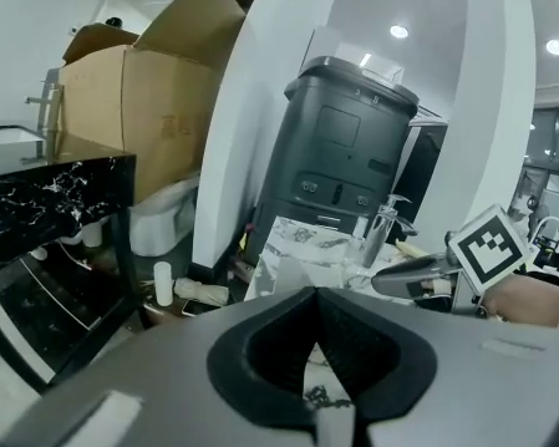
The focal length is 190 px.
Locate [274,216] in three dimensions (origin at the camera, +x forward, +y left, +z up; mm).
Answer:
(752, 20, 29)

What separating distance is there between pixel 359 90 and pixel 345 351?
0.751 m

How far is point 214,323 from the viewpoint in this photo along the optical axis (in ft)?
0.250

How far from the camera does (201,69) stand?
1.853ft

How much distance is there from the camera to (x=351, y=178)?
0.665m

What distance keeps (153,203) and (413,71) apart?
207.36 inches

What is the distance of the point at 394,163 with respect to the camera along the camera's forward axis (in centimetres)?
65.3

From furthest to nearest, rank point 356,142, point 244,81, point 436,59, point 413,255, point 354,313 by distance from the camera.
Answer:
1. point 436,59
2. point 356,142
3. point 244,81
4. point 413,255
5. point 354,313

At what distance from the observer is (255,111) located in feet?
2.329

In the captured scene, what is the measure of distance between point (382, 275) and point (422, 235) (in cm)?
51.8

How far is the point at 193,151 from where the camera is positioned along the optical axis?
714mm

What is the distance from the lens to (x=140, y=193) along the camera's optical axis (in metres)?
0.534

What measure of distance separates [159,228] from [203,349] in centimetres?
97.3

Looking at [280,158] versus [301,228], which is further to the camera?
[280,158]

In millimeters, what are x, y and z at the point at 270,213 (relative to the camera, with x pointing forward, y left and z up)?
(758, 35, 40)

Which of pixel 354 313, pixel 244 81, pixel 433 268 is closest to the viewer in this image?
pixel 354 313

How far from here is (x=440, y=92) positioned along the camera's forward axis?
280.3 cm

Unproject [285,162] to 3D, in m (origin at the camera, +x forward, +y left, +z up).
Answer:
(0.685, -0.020, 0.230)

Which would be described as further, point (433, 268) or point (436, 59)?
point (436, 59)

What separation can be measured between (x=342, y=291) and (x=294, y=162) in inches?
24.67

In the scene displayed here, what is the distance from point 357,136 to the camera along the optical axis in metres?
0.603

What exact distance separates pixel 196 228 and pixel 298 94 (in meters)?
0.655

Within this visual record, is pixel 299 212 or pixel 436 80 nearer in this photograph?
pixel 299 212
